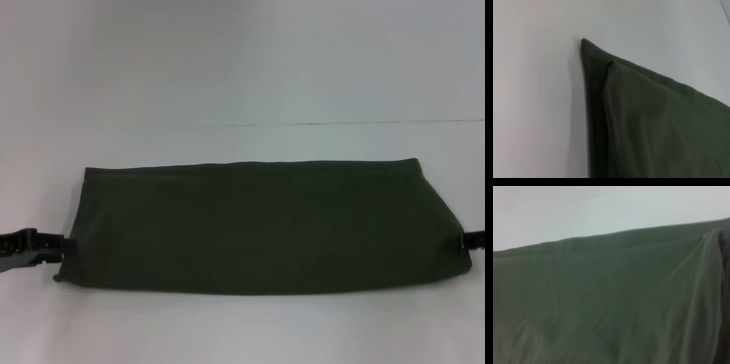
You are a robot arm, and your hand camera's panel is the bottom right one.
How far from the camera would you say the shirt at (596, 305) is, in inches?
Approximately 13.3 in

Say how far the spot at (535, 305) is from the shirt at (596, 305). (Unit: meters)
Approximately 0.121 m

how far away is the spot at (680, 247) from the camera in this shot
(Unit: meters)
Approximately 0.314 m

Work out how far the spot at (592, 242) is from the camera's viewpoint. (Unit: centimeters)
Approximately 40.9 cm

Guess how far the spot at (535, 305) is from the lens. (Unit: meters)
Approximately 0.405 m

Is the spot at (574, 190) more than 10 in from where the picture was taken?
Yes

